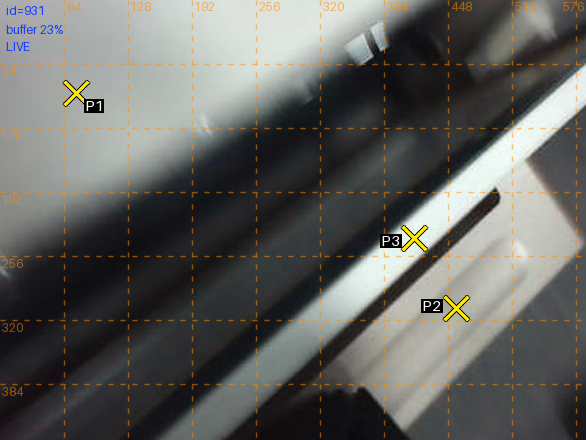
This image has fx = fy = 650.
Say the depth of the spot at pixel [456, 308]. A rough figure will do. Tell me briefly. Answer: Estimated at 12 cm.
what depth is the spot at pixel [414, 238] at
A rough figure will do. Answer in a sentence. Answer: The camera is 10 cm from the spot at pixel [414, 238].
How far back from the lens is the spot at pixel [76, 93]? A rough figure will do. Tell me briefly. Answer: Looks like 12 cm.
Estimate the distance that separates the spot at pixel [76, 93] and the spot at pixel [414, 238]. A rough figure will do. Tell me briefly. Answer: Best guess: 6 cm.
